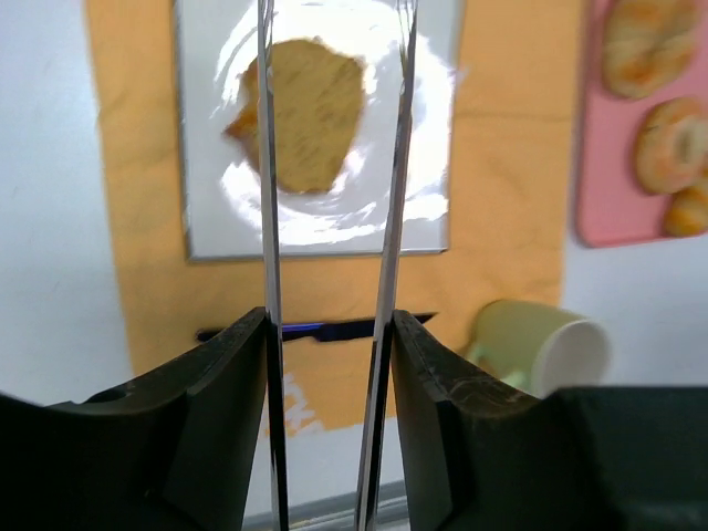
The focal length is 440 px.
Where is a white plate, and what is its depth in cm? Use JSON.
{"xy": [340, 221], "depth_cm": 35.7}
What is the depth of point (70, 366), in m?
0.319
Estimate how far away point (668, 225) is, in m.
0.481
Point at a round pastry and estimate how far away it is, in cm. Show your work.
Pixel: (672, 143)
Edges: (671, 101), (671, 193)
Size in pixels = 193 - 101 = 92 px
True size: about 9.2 cm
Distance = focal length * true size / size in pixels = 440 * 9.2 / 92 = 44.0 cm
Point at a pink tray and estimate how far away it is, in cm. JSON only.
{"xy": [617, 215], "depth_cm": 47.0}
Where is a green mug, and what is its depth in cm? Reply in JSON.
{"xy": [542, 349], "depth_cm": 33.8}
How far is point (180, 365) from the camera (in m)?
0.094
